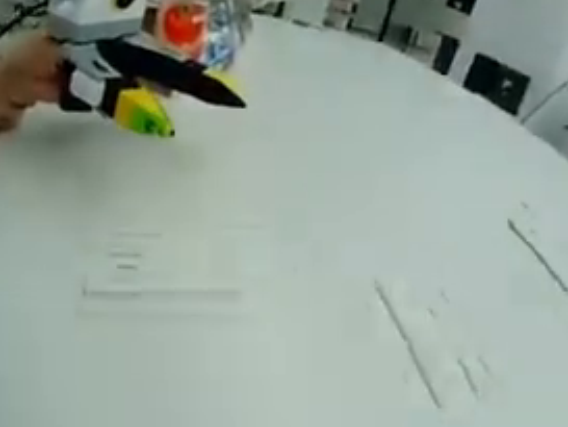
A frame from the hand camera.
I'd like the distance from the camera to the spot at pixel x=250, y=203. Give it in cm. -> Approx. 35.6 centimeters
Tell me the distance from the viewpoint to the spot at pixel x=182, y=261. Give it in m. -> Approx. 0.275 meters
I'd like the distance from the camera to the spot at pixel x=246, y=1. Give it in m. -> Approx. 0.642 meters
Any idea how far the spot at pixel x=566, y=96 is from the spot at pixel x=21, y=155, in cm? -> Approx. 293.1 centimeters
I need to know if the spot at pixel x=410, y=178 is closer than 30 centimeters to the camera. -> No
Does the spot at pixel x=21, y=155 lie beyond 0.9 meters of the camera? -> No
